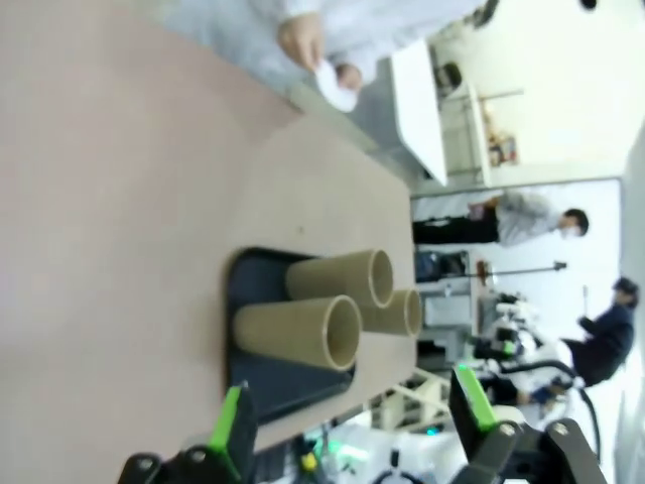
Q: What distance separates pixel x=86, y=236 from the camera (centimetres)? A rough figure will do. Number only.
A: 33
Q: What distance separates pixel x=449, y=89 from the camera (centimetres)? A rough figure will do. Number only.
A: 357
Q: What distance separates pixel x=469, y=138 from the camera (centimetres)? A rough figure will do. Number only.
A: 368
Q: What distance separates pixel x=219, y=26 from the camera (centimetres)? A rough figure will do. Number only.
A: 62
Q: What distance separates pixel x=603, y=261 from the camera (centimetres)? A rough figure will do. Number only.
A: 242
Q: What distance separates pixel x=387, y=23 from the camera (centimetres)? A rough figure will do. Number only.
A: 65
